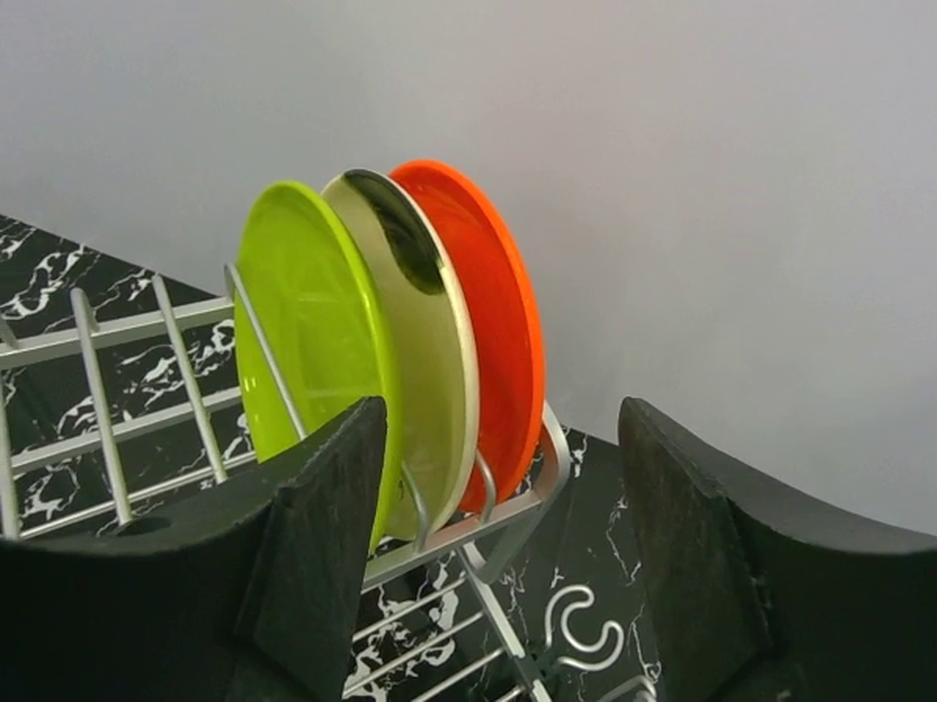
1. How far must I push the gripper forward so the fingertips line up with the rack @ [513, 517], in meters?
The rack @ [513, 517]: 0.025m.
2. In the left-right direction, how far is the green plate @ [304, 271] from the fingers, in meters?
About 0.076m left.
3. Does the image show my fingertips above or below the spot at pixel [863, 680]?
In the image, the fingertips are above the spot at pixel [863, 680].
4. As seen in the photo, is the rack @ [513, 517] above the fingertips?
No.
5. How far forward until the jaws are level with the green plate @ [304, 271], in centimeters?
I'd say 8.8cm.
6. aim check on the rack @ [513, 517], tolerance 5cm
no
